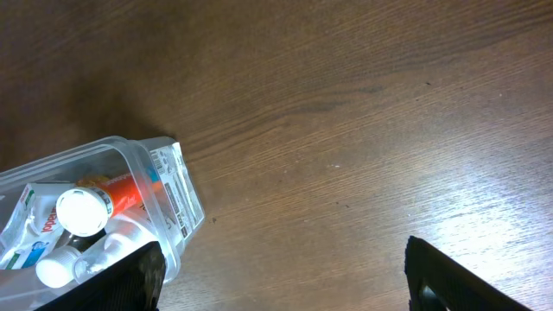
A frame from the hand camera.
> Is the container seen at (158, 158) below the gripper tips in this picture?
No.
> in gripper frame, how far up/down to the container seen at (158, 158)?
4.0 cm down.
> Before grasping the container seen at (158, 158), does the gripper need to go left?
Yes.
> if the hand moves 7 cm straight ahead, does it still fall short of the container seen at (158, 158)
Yes.
